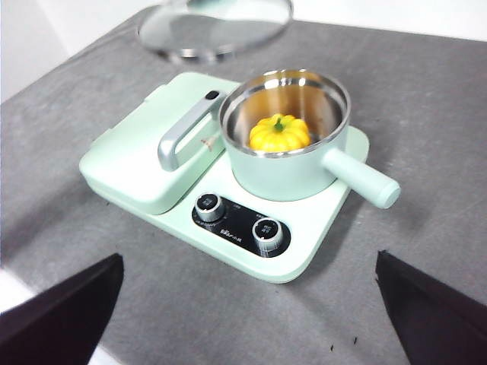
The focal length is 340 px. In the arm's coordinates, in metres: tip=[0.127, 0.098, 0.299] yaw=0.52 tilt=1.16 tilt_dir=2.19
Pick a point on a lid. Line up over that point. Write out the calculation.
Lid: at (120, 167)
Going straight down, the gripper lands: below the image
Gap right in the image ≈ -0.214 m
Gap up in the image ≈ 0.271 m
Image right, in the arm's axes = (cos(yaw), sin(yaw)) = (cos(0.52), sin(0.52)) = (0.868, 0.497)
Image up, in the arm's axes = (-sin(yaw), cos(yaw)) = (-0.497, 0.868)
Move = gap right × image right + gap up × image up = -0.214 × (0.868, 0.497) + 0.271 × (-0.497, 0.868) = (-0.320, 0.129) m
Target = tip + move = (0.127, 0.098) + (-0.320, 0.129) = (-0.193, 0.227) m
Length of the move = √((-0.320)² + 0.129²) = 0.345 m
Lined up before the move (within 0.02 m)? 0.345 ≥ 0.02, so no
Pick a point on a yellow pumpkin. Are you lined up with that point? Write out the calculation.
Yellow pumpkin: at (278, 133)
Going straight down, the gripper lands: below the image
Gap right in the image ≈ 0.001 m
Gap up in the image ≈ 0.283 m
Image right, in the arm's axes = (cos(yaw), sin(yaw)) = (cos(0.52), sin(0.52)) = (0.868, 0.497)
Image up, in the arm's axes = (-sin(yaw), cos(yaw)) = (-0.497, 0.868)
Move = gap right × image right + gap up × image up = 0.001 × (0.868, 0.497) + 0.283 × (-0.497, 0.868) = (-0.140, 0.246) m
Target = tip + move = (0.127, 0.098) + (-0.140, 0.246) = (-0.013, 0.344) m
Length of the move = √((-0.140)² + 0.246²) = 0.283 m
Lined up (within 0.02 m)? 0.283 ≥ 0.02, so no
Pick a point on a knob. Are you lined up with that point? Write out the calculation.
Knob: at (210, 209)
Going straight down, the gripper lands: below the image
Gap right in the image ≈ -0.091 m
Gap up in the image ≈ 0.198 m
Image right, in the arm's axes = (cos(yaw), sin(yaw)) = (cos(0.52), sin(0.52)) = (0.868, 0.497)
Image up, in the arm's axes = (-sin(yaw), cos(yaw)) = (-0.497, 0.868)
Move = gap right × image right + gap up × image up = -0.091 × (0.868, 0.497) + 0.198 × (-0.497, 0.868) = (-0.177, 0.127) m
Target = tip + move = (0.127, 0.098) + (-0.177, 0.127) = (-0.050, 0.225) m
Length of the move = √((-0.177)² + 0.127²) = 0.218 m
Lined up (within 0.02 m)? 0.218 ≥ 0.02, so no
